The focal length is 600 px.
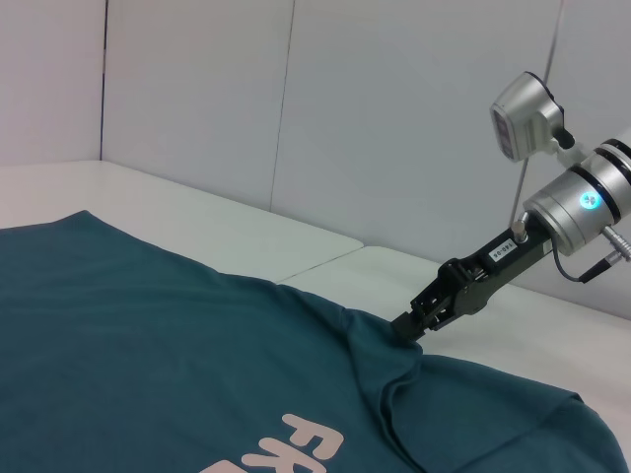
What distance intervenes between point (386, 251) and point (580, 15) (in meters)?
0.394

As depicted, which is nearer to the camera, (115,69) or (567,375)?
(567,375)

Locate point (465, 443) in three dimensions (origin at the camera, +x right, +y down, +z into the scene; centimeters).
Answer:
(11.2, 14.6, 43.4)

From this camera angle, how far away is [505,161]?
0.806 m

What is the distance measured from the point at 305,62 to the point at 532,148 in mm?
482

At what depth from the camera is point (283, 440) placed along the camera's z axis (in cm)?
40.7

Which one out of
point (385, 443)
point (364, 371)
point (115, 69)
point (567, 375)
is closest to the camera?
point (385, 443)

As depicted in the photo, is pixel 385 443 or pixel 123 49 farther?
pixel 123 49

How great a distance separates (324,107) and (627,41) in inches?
16.30

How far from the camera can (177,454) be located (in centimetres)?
37.7

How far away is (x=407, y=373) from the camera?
51.0 cm

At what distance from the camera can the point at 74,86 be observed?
42.89 inches

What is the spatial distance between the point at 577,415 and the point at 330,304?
24.7 centimetres

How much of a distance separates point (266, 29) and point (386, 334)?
0.596 meters

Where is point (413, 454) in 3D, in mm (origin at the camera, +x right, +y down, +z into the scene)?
(71, 147, 414)

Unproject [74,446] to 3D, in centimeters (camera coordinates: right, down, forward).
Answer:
(-14.3, 12.6, 37.1)

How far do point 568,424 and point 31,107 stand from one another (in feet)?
3.106

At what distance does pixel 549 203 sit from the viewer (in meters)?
0.502

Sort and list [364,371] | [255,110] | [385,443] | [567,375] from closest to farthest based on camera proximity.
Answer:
[385,443], [364,371], [567,375], [255,110]

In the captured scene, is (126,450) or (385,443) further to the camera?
(385,443)

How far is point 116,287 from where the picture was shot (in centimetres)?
61.1

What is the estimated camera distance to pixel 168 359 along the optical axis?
1.600 feet

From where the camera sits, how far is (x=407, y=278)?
786 millimetres
